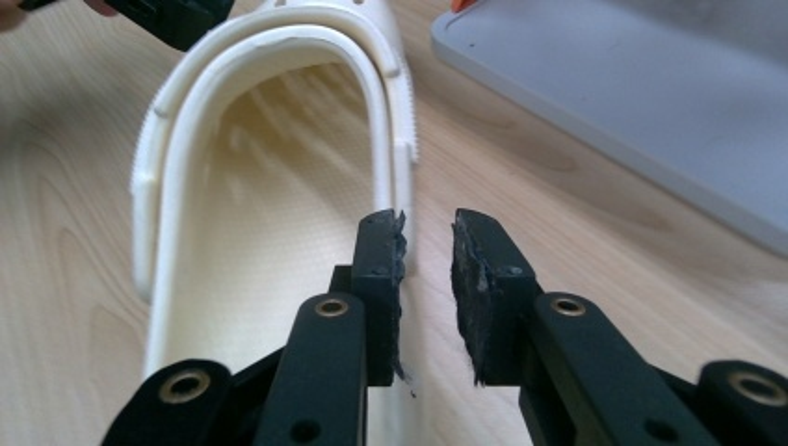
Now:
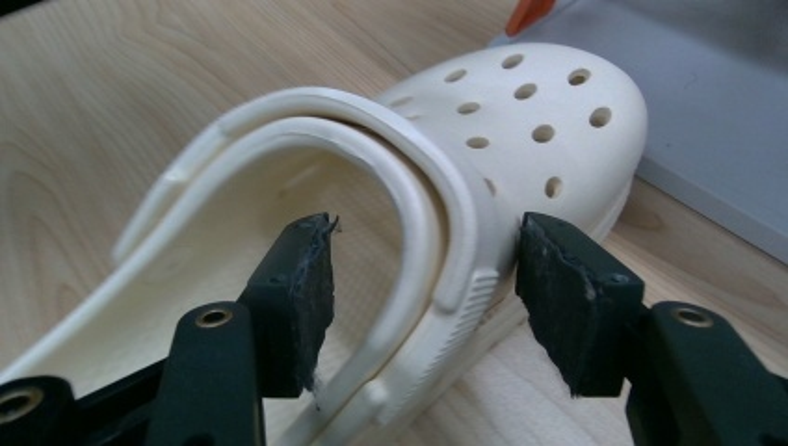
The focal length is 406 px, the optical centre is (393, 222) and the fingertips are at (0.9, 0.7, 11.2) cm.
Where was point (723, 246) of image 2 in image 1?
[625, 182]
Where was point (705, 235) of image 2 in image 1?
[612, 174]
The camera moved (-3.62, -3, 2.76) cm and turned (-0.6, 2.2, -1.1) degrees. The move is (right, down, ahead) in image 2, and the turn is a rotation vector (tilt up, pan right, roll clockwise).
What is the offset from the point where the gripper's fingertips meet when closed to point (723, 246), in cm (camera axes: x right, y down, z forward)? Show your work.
Same point in image 1: (625, 182)
Lens distortion: small
Corrected for the turn = (625, 182) rotated by (0.6, -2.2, 1.1) degrees = (606, 183)
Disparity in x = 606 - 723 = -117 px
Pixels from centre = 606 - 393 = 213 px
Depth = (focal length * move right - pixels from centre * move ahead) / disparity = (406 * (-3.62) - 213 * 2.76) / (-117) = (-1469.72 - 587.88) / (-117) = -2057.6 / (-117) = 17.6 cm
Right of the camera ≈ 14.5 cm
Down from the camera ≈ 1.0 cm
Offset = (right, down, depth) - fingertips = (14.5, 1.0, 17.6) - (0.9, 0.7, 11.2) = (13.6, 0.3, 6.4) cm
Between the fingers? no
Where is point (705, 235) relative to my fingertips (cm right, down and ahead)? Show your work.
Same point in image 1: (612, 174)
Lens distortion: small
Corrected for the turn = (612, 174) rotated by (0.6, -2.2, 1.1) degrees = (593, 175)
Disparity in x = 593 - 705 = -112 px
Pixels from centre = 593 - 393 = 200 px
Depth = (focal length * move right - pixels from centre * move ahead) / disparity = (406 * (-3.62) - 200 * 2.76) / (-112) = (-1469.72 - 552) / (-112) = -2021.72 / (-112) = 18.1 cm
Right of the camera ≈ 14.1 cm
Down from the camera ≈ 0.6 cm
Offset = (right, down, depth) - fingertips = (14.1, 0.6, 18.1) - (0.9, 0.7, 11.2) = (13.2, -0.1, 6.9) cm
Between the fingers? no
